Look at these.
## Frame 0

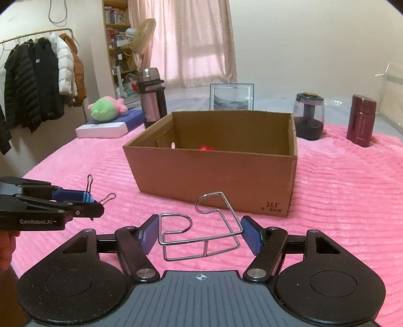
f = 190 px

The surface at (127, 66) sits 81.5 inches from the camera.
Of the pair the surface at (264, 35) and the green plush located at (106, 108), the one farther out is the surface at (264, 35).
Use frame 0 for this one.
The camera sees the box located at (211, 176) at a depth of 12.7 inches.
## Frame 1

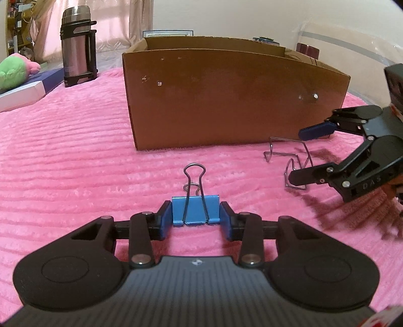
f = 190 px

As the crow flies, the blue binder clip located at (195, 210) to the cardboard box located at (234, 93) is 5.4 inches.
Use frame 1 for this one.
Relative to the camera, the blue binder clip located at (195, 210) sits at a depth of 5.8 inches.
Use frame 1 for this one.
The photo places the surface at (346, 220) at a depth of 6.0 inches.
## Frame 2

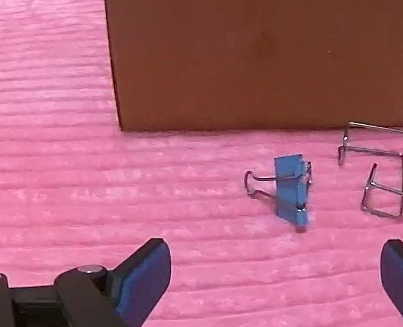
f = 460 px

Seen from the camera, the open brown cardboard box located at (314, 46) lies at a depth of 12.1 inches.
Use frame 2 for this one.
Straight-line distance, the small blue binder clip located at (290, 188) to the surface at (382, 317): 3.8 inches.
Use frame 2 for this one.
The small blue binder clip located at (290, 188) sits 11.2 inches from the camera.
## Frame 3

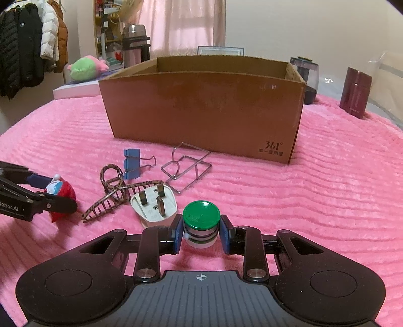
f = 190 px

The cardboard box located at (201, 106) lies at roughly 9.9 inches from the camera.
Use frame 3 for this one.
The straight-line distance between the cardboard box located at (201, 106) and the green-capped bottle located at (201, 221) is 7.0 inches.
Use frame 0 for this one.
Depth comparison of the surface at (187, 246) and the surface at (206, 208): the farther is the surface at (206, 208).
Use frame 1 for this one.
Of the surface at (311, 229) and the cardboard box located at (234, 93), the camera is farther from the cardboard box located at (234, 93).
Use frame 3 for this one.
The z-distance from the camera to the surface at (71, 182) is 9.7 inches.
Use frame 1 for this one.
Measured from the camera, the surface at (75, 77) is 19.5 inches away.
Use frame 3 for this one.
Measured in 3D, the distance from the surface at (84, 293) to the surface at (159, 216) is 5.7 inches.
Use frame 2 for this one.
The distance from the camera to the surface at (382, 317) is 9.3 inches.
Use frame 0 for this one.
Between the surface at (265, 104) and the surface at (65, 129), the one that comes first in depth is the surface at (265, 104).
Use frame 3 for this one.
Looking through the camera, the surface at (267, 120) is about 9.3 inches away.
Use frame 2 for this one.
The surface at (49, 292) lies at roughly 3.8 inches from the camera.
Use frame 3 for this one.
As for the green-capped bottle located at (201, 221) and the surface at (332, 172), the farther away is the surface at (332, 172).
